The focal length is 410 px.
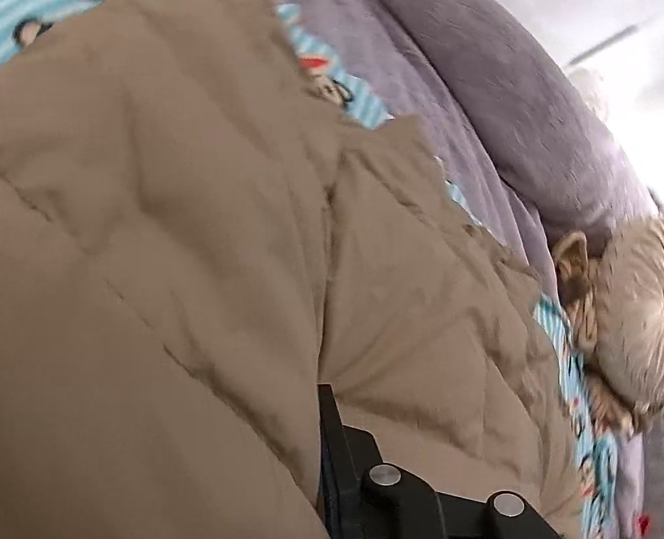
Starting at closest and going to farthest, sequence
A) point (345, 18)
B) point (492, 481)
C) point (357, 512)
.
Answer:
point (357, 512) → point (492, 481) → point (345, 18)

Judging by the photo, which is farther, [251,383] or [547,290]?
[547,290]

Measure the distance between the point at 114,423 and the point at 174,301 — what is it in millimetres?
31

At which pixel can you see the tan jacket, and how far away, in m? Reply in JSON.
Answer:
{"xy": [135, 272], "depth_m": 0.074}

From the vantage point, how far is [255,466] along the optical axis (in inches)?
2.65

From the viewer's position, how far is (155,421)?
0.189 feet

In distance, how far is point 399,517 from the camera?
0.199 feet

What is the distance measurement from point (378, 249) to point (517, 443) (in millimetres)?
131

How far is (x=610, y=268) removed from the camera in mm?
654

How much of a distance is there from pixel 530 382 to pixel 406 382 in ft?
0.471

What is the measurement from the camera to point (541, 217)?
2.351 feet

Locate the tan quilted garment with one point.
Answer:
(110, 304)

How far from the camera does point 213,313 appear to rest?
0.083 m

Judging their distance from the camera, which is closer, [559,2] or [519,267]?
[519,267]

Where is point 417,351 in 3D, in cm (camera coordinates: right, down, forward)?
(3.6, 3.3, 16.3)

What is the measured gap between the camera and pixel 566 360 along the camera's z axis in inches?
23.08

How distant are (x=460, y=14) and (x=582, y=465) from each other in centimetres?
78.1

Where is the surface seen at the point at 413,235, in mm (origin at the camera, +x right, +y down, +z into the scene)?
(40, -17, 197)

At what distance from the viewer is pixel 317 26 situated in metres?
0.412
